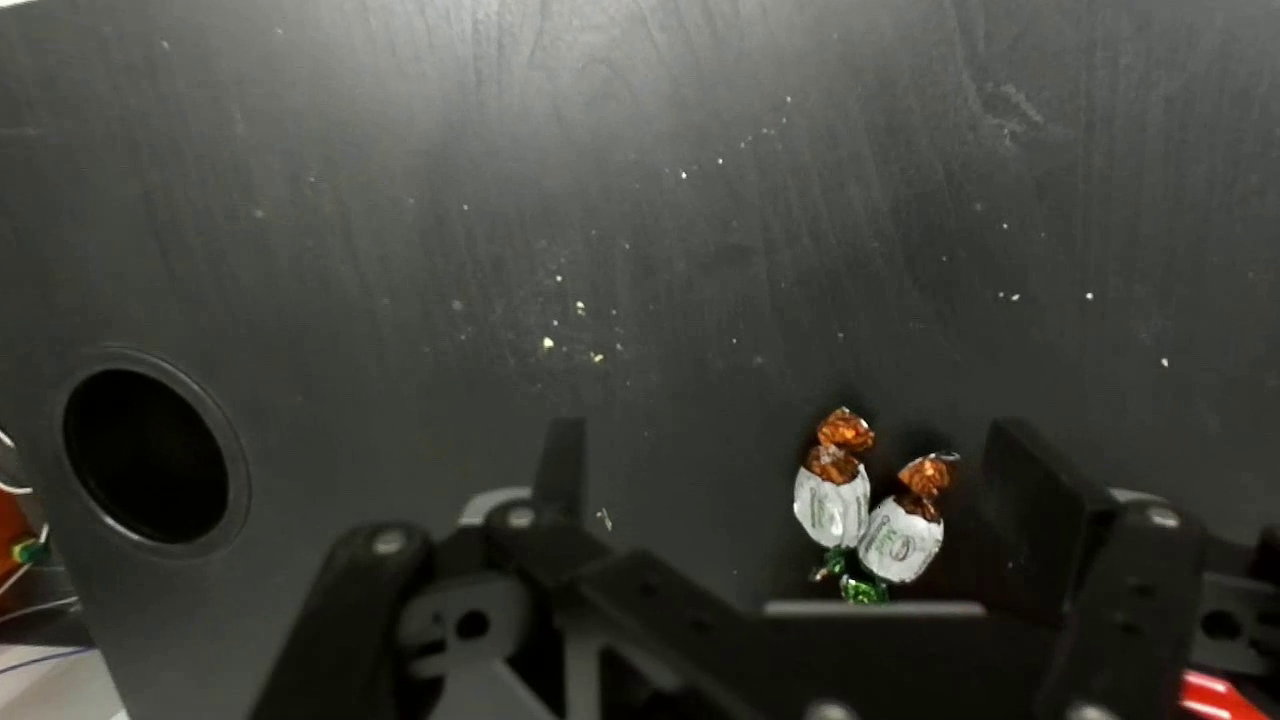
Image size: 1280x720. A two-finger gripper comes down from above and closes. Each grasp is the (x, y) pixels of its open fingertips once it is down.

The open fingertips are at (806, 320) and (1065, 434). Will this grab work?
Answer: No

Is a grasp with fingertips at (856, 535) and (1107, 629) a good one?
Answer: No

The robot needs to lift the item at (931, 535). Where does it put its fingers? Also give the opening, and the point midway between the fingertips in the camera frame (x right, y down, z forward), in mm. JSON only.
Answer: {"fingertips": [[757, 464], [966, 555]], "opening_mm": 66, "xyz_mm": [64, 44, 218]}

